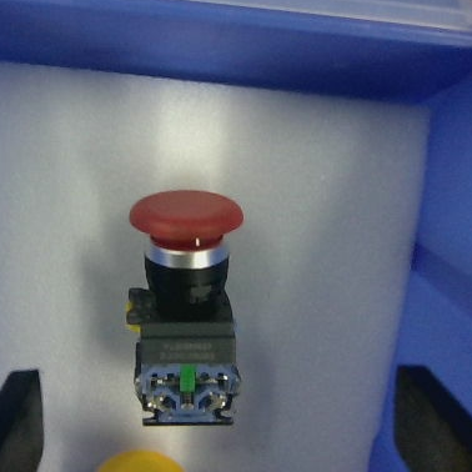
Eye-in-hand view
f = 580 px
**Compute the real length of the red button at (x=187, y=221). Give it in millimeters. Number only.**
38

